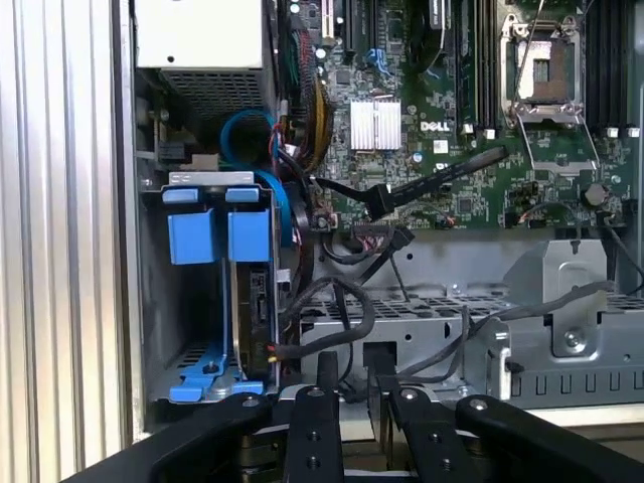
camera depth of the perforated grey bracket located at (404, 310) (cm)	30.8
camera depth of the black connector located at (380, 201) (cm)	17.4
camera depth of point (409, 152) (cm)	34.9
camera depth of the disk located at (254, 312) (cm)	21.7
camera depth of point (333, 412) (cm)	10.5
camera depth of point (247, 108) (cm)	25.7
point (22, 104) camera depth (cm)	34.6
